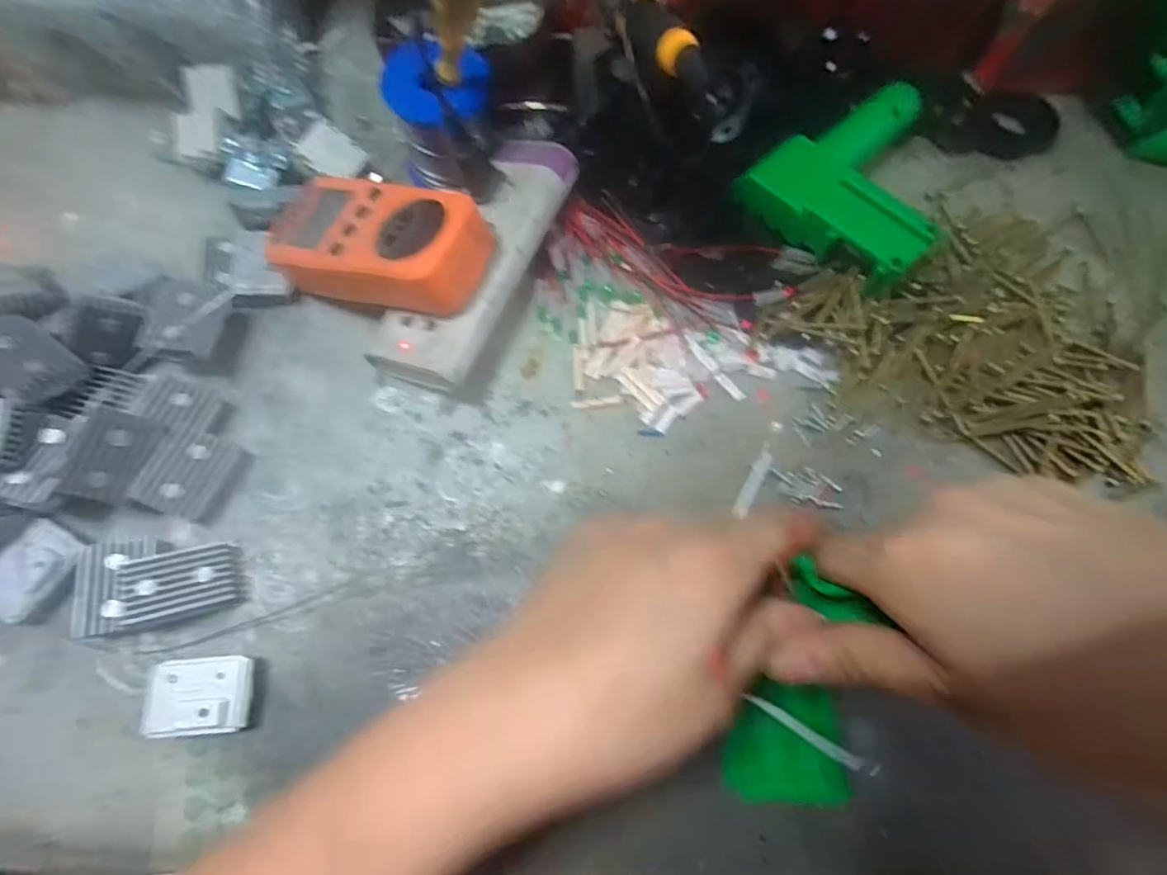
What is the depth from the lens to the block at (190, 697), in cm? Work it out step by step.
Edges: (143, 701), (254, 692)
Actual span across the view ~ 5.3 cm
Span in the image = sqrt((254 - 143)**2 + (701 - 692)**2) = 111 px
Focal length ~ 540 px
Depth = focal length * actual span / span in the image = 540 * 5.3 / 111 = 25.8 cm
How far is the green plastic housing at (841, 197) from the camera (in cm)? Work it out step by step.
Edges: (735, 196), (918, 92)
Actual span across the view ~ 13.7 cm
Span in the image = sqrt((918 - 735)**2 + (196 - 92)**2) = 210 px
Depth = focal length * actual span / span in the image = 540 * 13.7 / 210 = 35.2 cm
